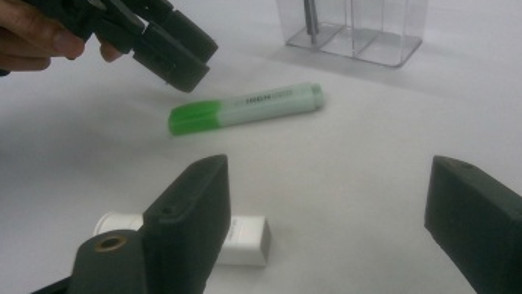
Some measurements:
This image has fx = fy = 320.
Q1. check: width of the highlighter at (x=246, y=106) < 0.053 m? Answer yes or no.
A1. Yes

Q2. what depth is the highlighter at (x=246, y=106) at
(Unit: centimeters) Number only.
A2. 24.9

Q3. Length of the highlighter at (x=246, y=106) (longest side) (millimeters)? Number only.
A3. 121

